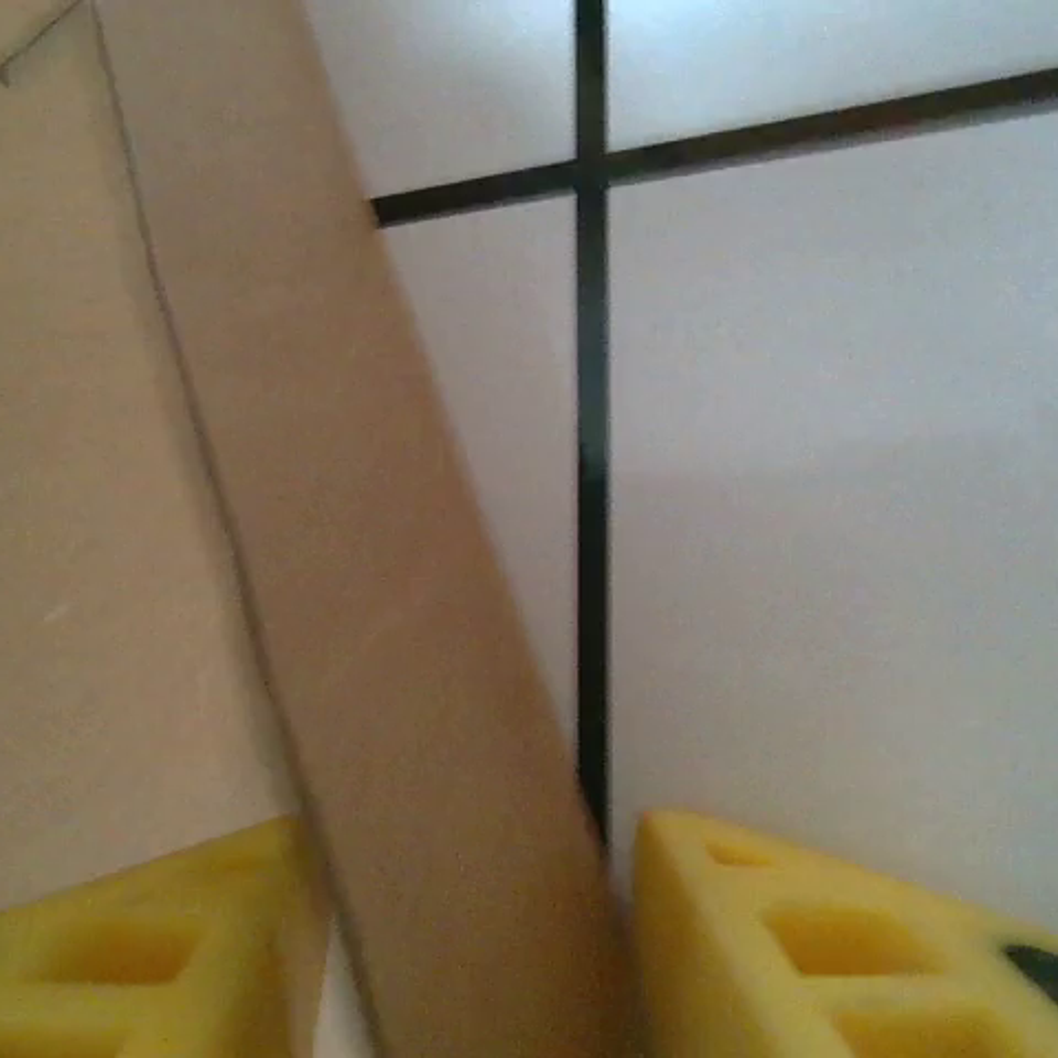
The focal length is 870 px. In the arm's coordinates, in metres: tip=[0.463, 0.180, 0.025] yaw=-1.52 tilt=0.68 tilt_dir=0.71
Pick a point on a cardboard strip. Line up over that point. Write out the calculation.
Cardboard strip: at (430, 759)
Where the gripper would land: (485, 859)
Error right in the image ≈ -0.001 m
Error up in the image ≈ 0.012 m
Image right, in the arm's axes = (cos(yaw), sin(yaw)) = (cos(-1.52), sin(-1.52)) = (0.051, -0.999)
Image up, in the arm's axes = (-sin(yaw), cos(yaw)) = (0.999, 0.051)
Move = error right × image right + error up × image up = -0.001 × (0.051, -0.999) + 0.012 × (0.999, 0.051) = (0.012, 0.002) m
Target = tip + move = (0.463, 0.180) + (0.012, 0.002) = (0.475, 0.182) m
Distance to move = √(0.012² + 0.002²) = 0.012 m
Lined up already (within 0.02 m)? 0.012 < 0.02, so yes
